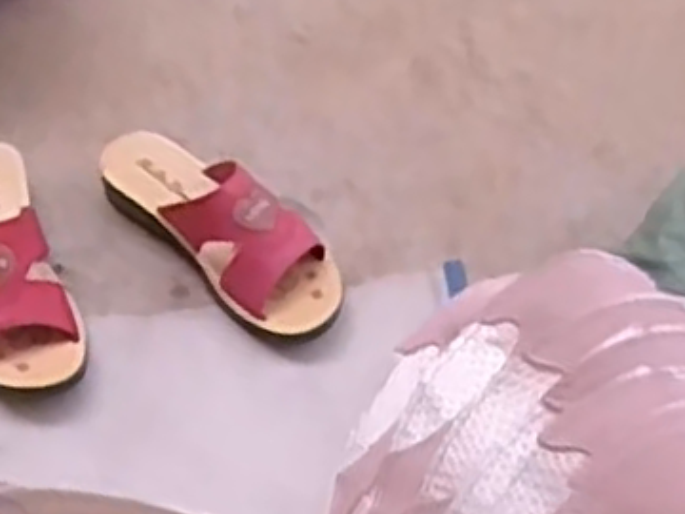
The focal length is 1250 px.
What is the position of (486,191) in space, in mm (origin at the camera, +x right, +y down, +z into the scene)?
(113, -52, 1007)

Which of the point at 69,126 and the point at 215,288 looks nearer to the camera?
the point at 215,288

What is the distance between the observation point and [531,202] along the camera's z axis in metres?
1.00

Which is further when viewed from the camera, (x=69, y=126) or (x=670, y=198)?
(x=69, y=126)

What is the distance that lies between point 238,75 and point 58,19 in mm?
180

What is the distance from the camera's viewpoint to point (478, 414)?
16.59 inches

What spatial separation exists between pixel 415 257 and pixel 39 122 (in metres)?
0.33

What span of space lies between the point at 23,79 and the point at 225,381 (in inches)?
13.86

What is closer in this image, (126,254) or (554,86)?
(126,254)

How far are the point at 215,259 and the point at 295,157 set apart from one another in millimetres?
150

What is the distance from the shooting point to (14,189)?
94.3 centimetres

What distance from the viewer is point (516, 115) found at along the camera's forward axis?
1.07 meters

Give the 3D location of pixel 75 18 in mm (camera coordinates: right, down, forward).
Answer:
(-238, -213, 1099)

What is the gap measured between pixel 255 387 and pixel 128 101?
0.965 ft

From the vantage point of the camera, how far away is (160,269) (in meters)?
0.93

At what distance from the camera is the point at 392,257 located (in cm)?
94.3

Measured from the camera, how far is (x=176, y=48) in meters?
1.08

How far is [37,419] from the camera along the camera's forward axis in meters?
0.86

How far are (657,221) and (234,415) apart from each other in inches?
13.12

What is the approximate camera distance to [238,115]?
103.2 centimetres

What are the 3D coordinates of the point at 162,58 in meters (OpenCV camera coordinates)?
(-0.155, -0.171, 1.067)
